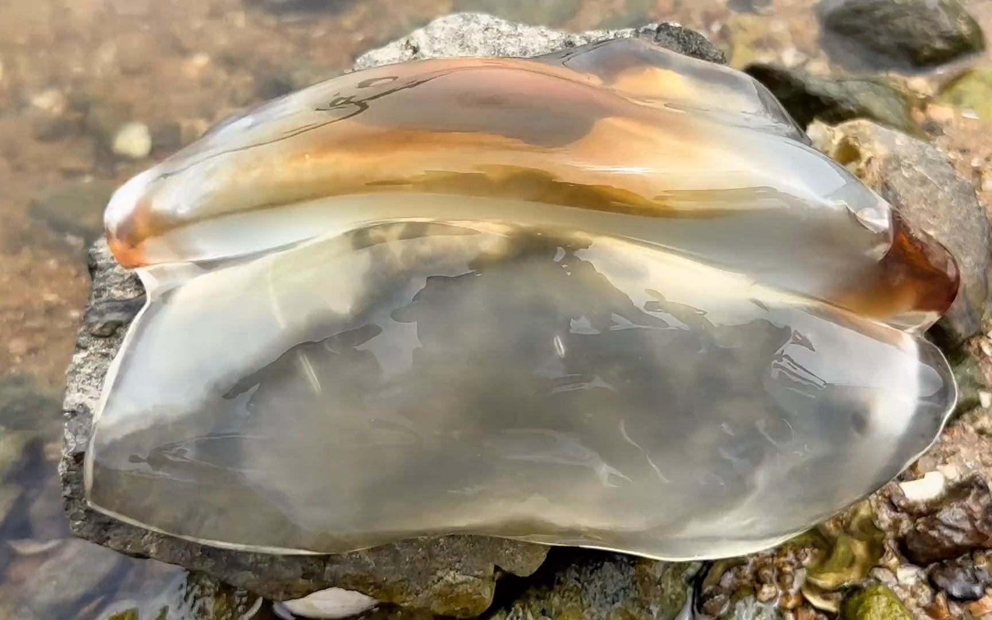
> Of the small stone at (837,98) and the gray granite rock at (367,569), which has the smaller depth?
The gray granite rock
> Give the 3D distance separating the gray granite rock at (367,569) and the small stone at (837,98).
16.8 cm
